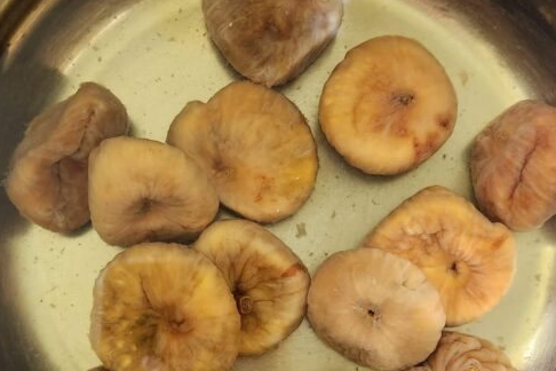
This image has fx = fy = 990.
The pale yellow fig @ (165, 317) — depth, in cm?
26.6

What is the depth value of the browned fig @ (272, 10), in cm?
27.7

